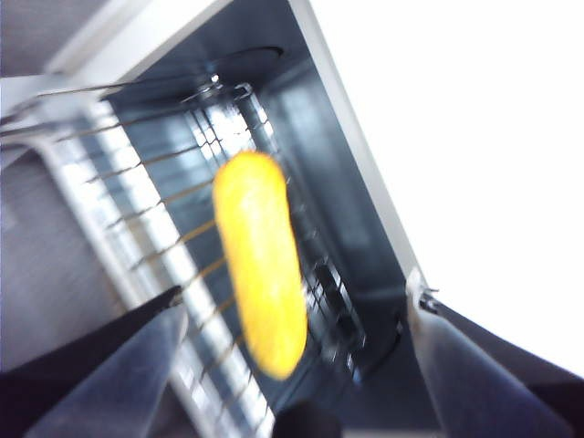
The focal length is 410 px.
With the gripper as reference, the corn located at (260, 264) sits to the left.
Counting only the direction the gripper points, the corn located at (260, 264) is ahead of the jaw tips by 9.5 cm.
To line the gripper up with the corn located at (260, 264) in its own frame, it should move 2.2 cm to the left and 3.8 cm down.
